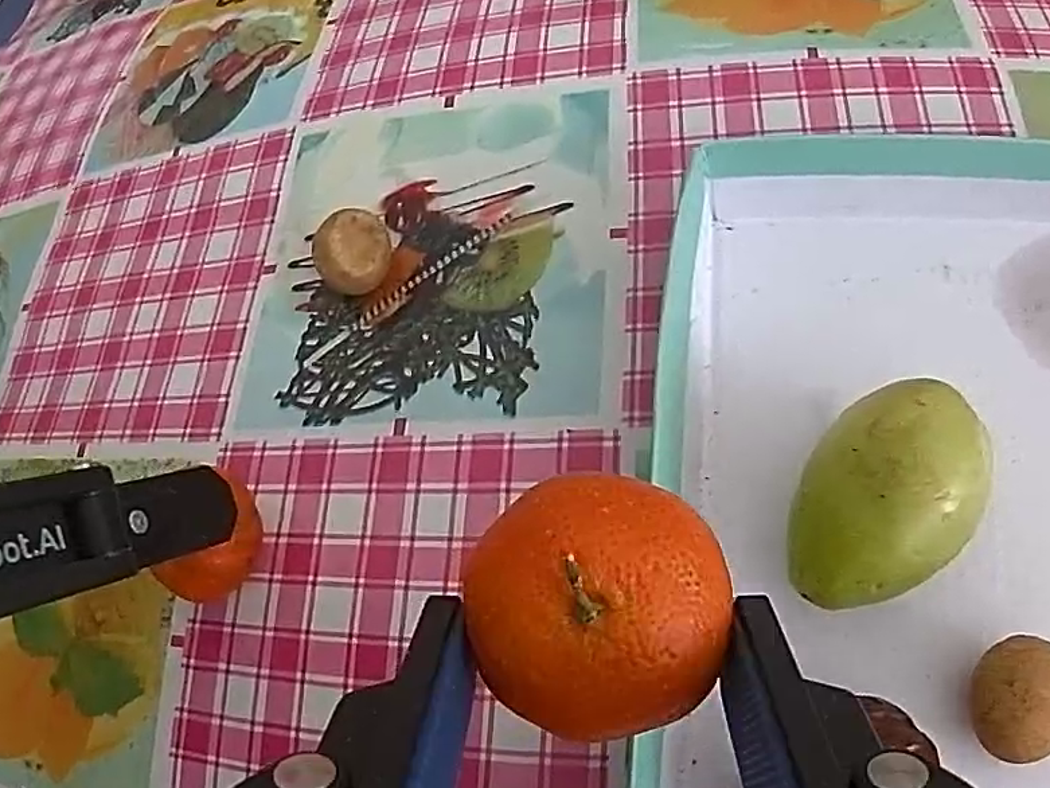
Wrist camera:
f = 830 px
Q: I need the width of the tangerine at <596, 585>. Give it in cm. Number only.
A: 3.7
